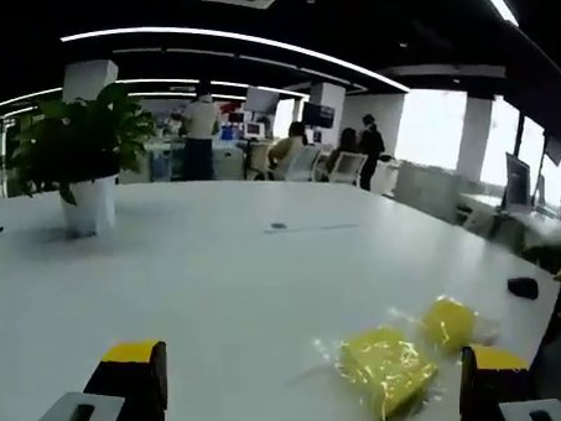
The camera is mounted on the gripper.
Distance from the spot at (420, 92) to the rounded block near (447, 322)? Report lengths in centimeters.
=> 607.9 centimeters
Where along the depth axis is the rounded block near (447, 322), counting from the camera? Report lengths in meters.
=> 0.262 meters
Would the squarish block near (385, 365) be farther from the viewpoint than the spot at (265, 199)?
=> no
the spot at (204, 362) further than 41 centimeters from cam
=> no
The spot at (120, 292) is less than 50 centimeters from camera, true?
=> yes
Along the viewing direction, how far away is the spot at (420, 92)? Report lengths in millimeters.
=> 4830 millimeters
